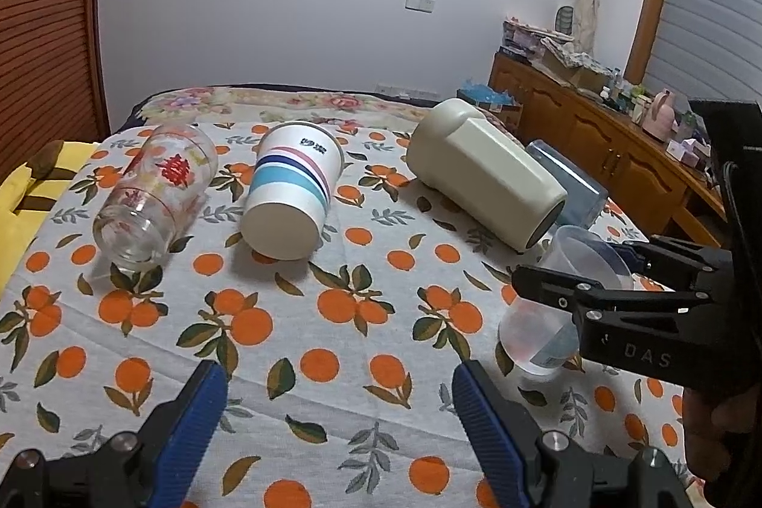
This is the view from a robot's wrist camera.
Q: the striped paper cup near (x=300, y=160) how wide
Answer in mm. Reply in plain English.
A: Width-wise, the striped paper cup near (x=300, y=160) comes in at 52 millimetres.
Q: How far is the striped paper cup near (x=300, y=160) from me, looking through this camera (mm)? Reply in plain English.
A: In camera coordinates, the striped paper cup near (x=300, y=160) has a depth of 235 millimetres.
